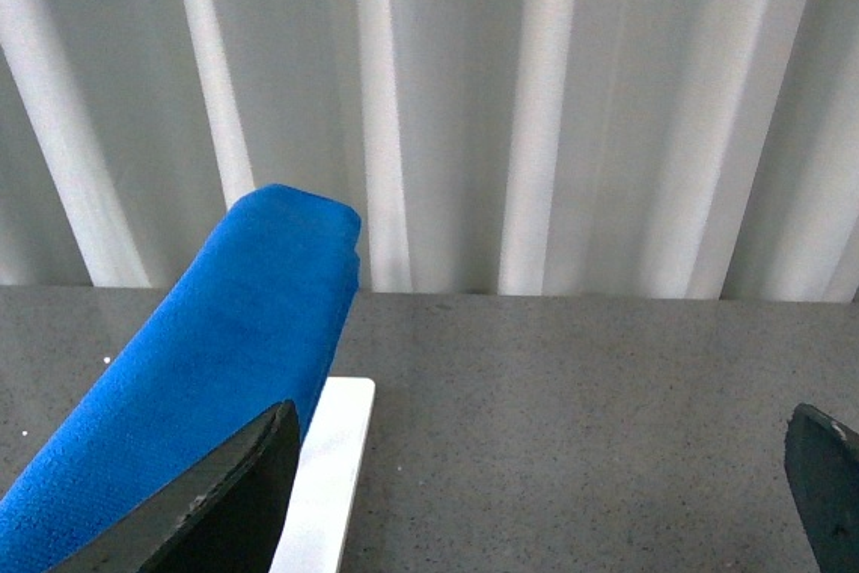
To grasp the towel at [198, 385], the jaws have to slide left.
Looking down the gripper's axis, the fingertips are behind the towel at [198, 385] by 5 in.
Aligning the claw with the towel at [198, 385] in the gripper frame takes 5 in left and 4 in down.
